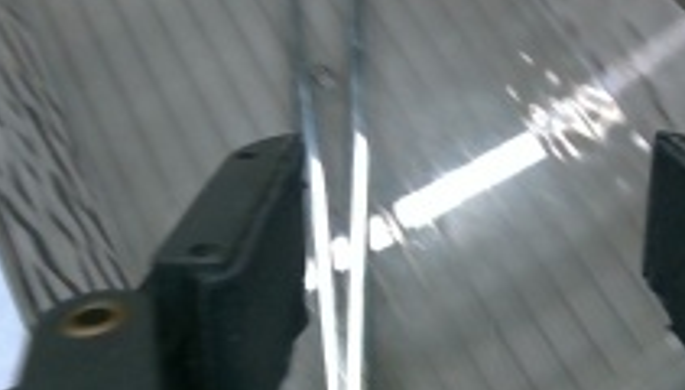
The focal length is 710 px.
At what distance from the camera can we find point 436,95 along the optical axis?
0.22 metres

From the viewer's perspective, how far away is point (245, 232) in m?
0.08

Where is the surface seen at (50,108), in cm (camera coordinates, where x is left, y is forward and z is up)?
(8.5, 21.4, 2.6)

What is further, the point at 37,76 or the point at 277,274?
the point at 37,76

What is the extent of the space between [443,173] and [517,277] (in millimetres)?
37

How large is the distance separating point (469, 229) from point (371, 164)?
35 mm

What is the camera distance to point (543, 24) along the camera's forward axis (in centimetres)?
22.0

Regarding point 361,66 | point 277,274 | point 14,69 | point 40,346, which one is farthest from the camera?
point 361,66

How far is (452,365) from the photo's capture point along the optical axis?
19.2 cm

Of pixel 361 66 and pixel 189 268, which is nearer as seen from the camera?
pixel 189 268

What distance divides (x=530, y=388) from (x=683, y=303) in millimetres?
103

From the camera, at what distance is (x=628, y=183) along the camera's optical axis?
0.20m

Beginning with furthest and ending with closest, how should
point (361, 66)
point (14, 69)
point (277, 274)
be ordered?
point (361, 66)
point (14, 69)
point (277, 274)

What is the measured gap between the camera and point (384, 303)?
19.9 cm

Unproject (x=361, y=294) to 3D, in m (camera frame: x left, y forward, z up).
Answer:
(-0.006, 0.200, -0.027)

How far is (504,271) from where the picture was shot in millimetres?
199

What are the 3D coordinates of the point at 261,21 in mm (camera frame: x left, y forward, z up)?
(26, 230, 57)

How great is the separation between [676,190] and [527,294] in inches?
4.31

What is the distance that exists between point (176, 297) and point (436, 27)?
0.17m

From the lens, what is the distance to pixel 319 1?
230mm

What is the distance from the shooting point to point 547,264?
198 millimetres

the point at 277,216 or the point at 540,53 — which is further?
the point at 540,53
